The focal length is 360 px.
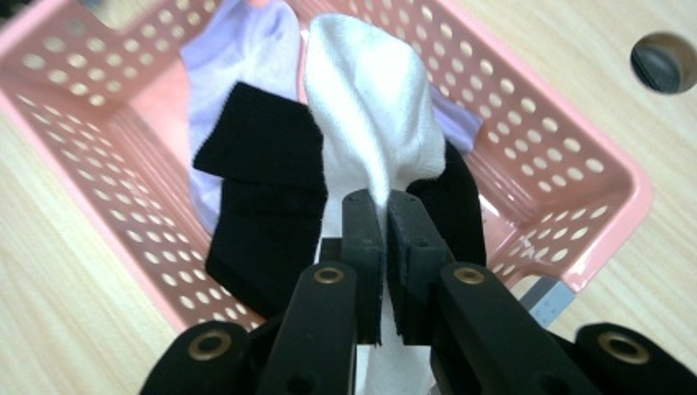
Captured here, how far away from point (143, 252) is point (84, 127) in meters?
0.116

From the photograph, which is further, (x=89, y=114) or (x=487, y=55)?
(x=89, y=114)

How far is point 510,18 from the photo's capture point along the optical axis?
27.2 cm

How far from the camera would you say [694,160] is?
24.9 centimetres

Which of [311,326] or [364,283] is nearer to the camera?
[311,326]

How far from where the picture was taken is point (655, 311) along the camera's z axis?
234 millimetres

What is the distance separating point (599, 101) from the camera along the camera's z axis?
259 mm

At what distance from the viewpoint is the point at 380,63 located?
0.139 meters

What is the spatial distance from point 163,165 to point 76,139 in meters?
0.057

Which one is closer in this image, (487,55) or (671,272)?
(487,55)

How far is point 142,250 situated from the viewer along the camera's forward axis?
0.592ft

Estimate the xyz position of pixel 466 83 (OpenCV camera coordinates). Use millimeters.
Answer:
(72, -69, 216)

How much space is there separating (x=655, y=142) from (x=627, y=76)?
0.052m

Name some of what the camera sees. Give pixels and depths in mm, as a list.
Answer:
- white sock (370, 124): 119 mm
- black sock (263, 198): 225 mm

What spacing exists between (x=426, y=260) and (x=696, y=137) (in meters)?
0.294

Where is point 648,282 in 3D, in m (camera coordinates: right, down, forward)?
(0.201, 0.057, 0.237)

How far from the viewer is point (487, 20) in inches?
10.73

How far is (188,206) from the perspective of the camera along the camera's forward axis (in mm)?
255
